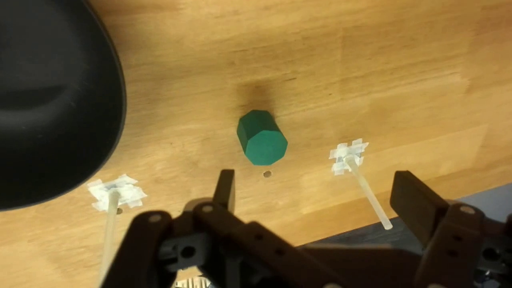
Query: To reach the green block at <264, 142>, which way would the black bowl at <63, 94> need to slide across the image, right or left?
Result: right
Query: Given the black bowl at <63, 94>, is the green block at <264, 142> down or up from it in the picture?
Result: down
Query: Is the green block at <264, 142> narrow enough for a 5 centimeters grip? Yes or no?
Result: yes
